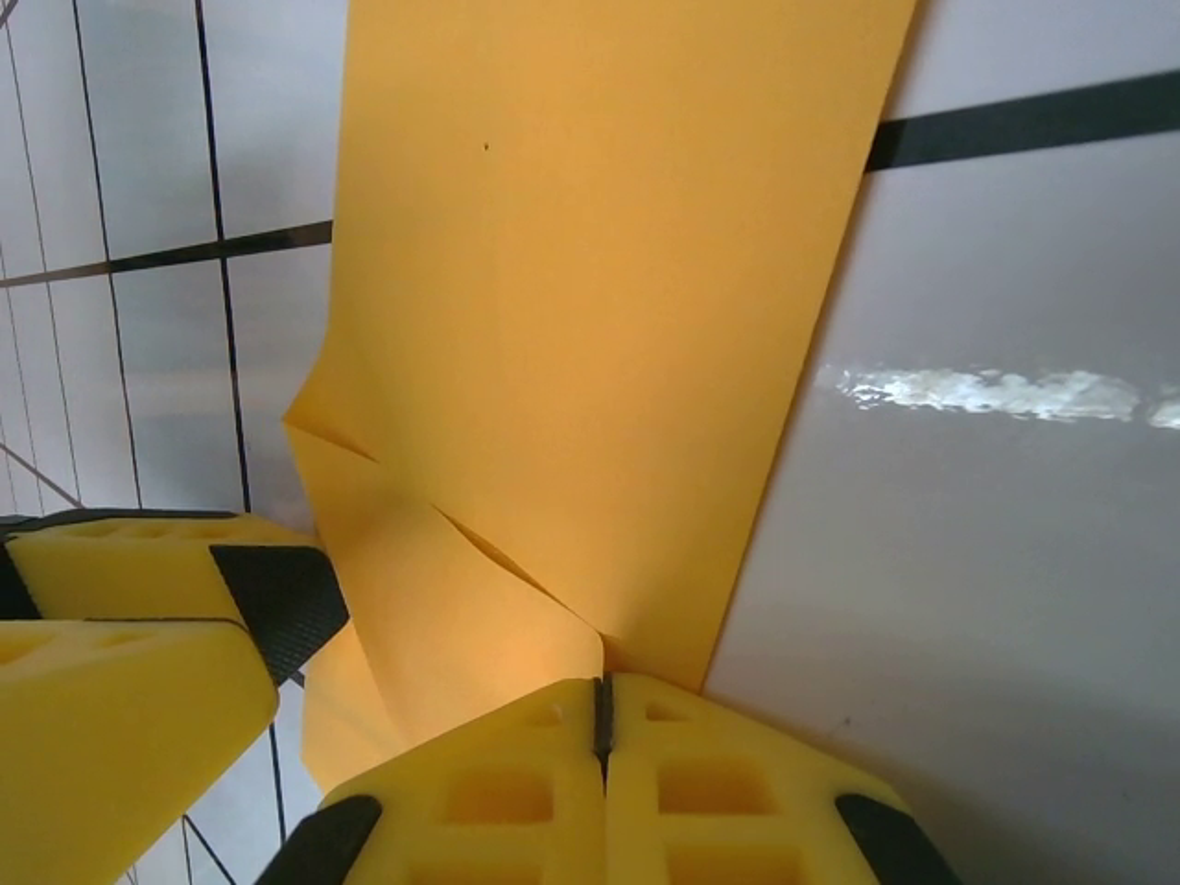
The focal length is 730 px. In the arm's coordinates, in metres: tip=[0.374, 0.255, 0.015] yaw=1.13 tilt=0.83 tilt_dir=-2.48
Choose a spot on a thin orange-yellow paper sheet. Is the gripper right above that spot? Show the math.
Thin orange-yellow paper sheet: at (596, 194)
Spot straight below the gripper: (624, 709)
Offset right in the image ≈ -0.001 m
Offset up in the image ≈ 0.065 m
Image right, in the arm's axes = (cos(yaw), sin(yaw)) = (cos(1.13), sin(1.13)) = (0.427, 0.904)
Image up, in the arm's axes = (-sin(yaw), cos(yaw)) = (-0.904, 0.427)
Move = offset right × image right + offset up × image up = -0.001 × (0.427, 0.904) + 0.065 × (-0.904, 0.427) = (-0.059, 0.027) m
Goal = tip + move = (0.374, 0.255) + (-0.059, 0.027) = (0.315, 0.282) m
Length of the move = √((-0.059)² + 0.027²) = 0.065 m
Lined up (within 0.02 m)? 0.065 ≥ 0.02, so no
